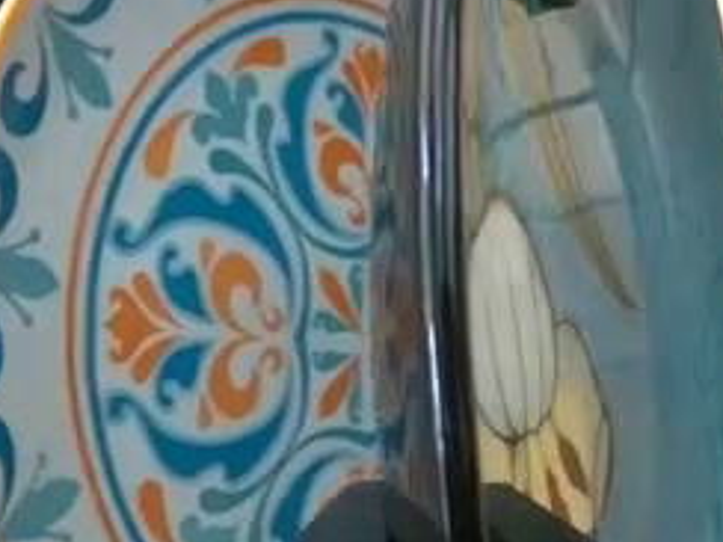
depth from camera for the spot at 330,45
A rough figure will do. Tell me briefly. Roughly 21 cm.
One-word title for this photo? Patterns
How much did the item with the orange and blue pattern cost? Can't tell from the photo.
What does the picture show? A close-up of a round piece with an orange, blue and teal scroll pattern on the left, a dark shiny vertical edge in the middle, and a blue-grey painted surface with cream petal shapes on the right.
